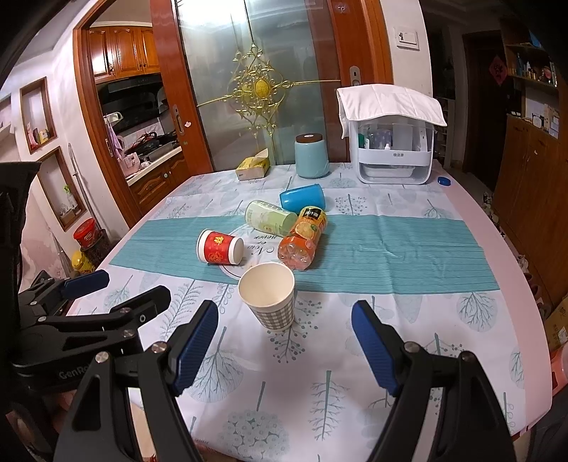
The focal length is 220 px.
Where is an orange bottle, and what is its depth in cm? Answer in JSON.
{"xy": [296, 249], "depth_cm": 35.8}
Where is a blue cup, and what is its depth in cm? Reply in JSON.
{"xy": [293, 199], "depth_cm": 49.7}
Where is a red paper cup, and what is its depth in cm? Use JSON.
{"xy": [216, 247], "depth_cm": 39.7}
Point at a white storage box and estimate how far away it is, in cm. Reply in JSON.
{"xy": [387, 122], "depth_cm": 48.6}
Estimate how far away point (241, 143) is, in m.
0.850
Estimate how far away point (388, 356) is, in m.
0.072
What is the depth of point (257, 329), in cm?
31.0
